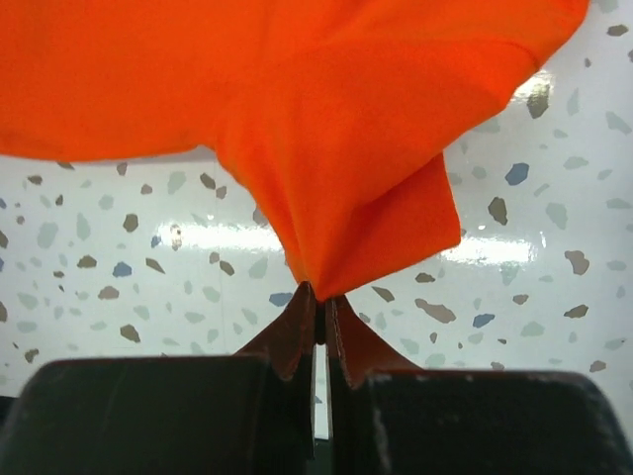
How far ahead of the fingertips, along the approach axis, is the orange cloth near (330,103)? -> 4.1 in from the fingertips.
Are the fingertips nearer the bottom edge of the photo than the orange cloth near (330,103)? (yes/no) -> Yes.
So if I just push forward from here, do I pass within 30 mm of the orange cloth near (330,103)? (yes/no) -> yes
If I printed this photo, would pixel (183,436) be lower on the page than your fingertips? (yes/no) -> Yes.
